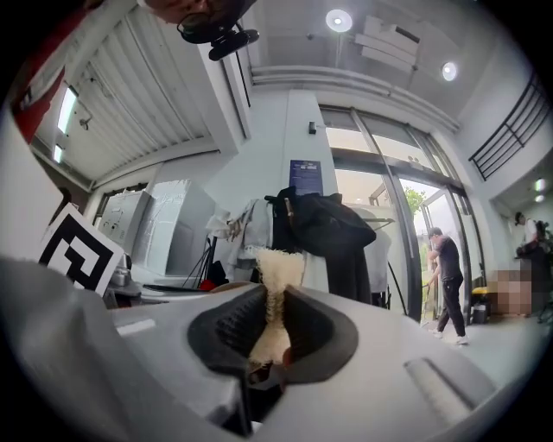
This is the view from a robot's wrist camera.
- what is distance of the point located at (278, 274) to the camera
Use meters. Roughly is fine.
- 0.1 meters
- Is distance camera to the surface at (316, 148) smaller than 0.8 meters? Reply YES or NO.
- NO
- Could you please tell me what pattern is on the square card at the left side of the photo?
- Blocky black-and-white pattern
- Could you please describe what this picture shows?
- A wide fisheye view shows black gripper jaws around a pale, bristly-looking object in a bright white room, with clothes and a dark bag hanging behind it and a person in dark clothing near tall glass doors.
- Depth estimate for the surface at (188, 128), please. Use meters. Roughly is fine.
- 1.3 meters
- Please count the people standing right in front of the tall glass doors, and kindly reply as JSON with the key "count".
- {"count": 1}
